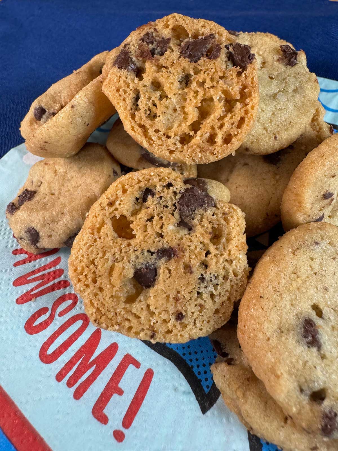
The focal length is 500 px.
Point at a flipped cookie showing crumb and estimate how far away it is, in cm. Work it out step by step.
Pixel: (160, 257)
Edge pixels: (84, 302), (240, 211)
Span in pixels = √((240 − 84)² + (302 − 211)²) = 181 px
True span ≈ 3.5 cm
Distance = focal length × true span / span in pixels = 500 × 3.5 / 181 = 9.7 cm
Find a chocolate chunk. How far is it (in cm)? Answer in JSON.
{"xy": [193, 205], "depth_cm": 9.8}
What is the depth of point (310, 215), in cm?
10.0
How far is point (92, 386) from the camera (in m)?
0.10
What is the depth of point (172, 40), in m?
0.10
